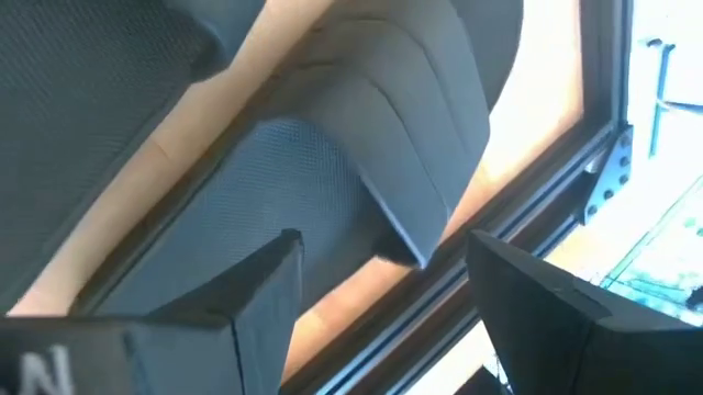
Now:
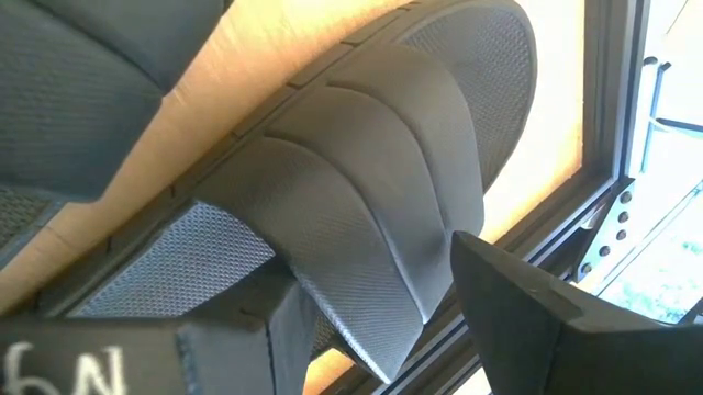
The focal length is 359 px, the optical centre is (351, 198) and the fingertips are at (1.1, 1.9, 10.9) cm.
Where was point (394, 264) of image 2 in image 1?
[423, 168]
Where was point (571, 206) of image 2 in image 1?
[574, 150]
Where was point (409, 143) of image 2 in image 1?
[421, 59]
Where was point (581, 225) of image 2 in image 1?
[585, 168]
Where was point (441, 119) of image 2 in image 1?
[446, 38]
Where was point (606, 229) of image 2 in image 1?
[609, 173]
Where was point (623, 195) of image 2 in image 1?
[622, 140]
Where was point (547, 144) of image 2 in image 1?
[549, 91]
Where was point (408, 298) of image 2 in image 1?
[439, 190]
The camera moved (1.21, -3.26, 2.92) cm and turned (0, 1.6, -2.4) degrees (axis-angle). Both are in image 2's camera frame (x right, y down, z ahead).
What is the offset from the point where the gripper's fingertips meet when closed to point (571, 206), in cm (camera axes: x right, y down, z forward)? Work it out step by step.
Same point in image 1: (574, 150)
Lens distortion: small
Corrected for the turn = (574, 150) rotated by (0, -1.6, 2.4) degrees = (562, 160)
Disparity in y = 160 - 206 = -46 px
Pixels from centre = 160 - 198 = -38 px
Depth = (focal length * move down - pixels from centre * move ahead) / disparity = (359 * (-3.26) - (-38) * 2.92) / (-46) = (-1170.34 - (-110.96)) / (-46) = -1059.38 / (-46) = 23.0 cm
Right of the camera ≈ 14.3 cm
Down from the camera ≈ 0.5 cm
Offset = (right, down, depth) - fingertips = (14.3, 0.5, 23.0) - (1.1, 1.9, 10.9) = (13.2, -1.4, 12.1) cm
Between the fingers? no
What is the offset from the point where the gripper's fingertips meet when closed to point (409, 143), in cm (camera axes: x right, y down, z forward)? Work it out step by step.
Same point in image 1: (421, 59)
Lens distortion: small
Corrected for the turn = (421, 59) rotated by (0, -1.6, 2.4) degrees = (416, 63)
Disparity in y = 63 - 143 = -80 px
Pixels from centre = 63 - 198 = -135 px
Depth = (focal length * move down - pixels from centre * move ahead) / disparity = (359 * (-3.26) - (-135) * 2.92) / (-80) = (-1170.34 - (-394.2)) / (-80) = -776.14 / (-80) = 9.7 cm
Right of the camera = (x - centre x) * depth / focal length = (409 - 351) * 9.7 / 359 = 1.6 cm
Down from the camera = (y - centre y) * depth / focal length = (143 - 198) * 9.7 / 359 = -1.5 cm
Offset = (right, down, depth) - fingertips = (1.6, -1.5, 9.7) - (1.1, 1.9, 10.9) = (0.5, -3.4, -1.2) cm
Between the fingers? no
